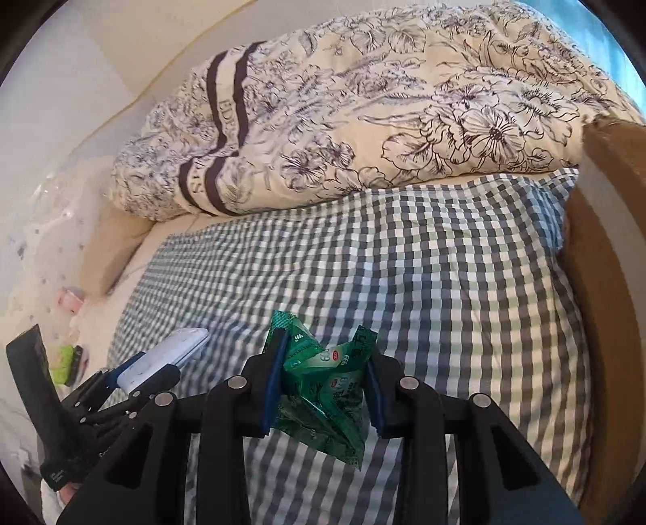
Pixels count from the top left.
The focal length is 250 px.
Input: Distance of the spot at pixel (361, 118) relative to the checked cloth at (444, 263)? Measure in cm. Roughly is fine.
Output: 23 cm.
Input: I'm trying to tell which is farther from the camera, the crumpled green packet at (323, 388) or the checked cloth at (444, 263).
Output: The checked cloth.
Input: Please identify which of the spot at pixel (391, 420) and the spot at pixel (334, 368) is nearest the camera.
Output: The spot at pixel (391, 420).
Input: Give the depth of the spot at pixel (349, 162) relative to the camera. Measure in cm. Roughly is fine.
Output: 31 cm.
Input: So is the spot at pixel (390, 439) further from the camera than 10 cm, would you say? Answer yes or no.
Output: Yes.
Input: In this picture, how far from the camera is the spot at pixel (414, 255)? Measure in cm. Roughly is fine.
Output: 25 cm.
Input: quick q: the spot at pixel (466, 231) under 10 cm from the cam? Answer yes or no.
Output: No.
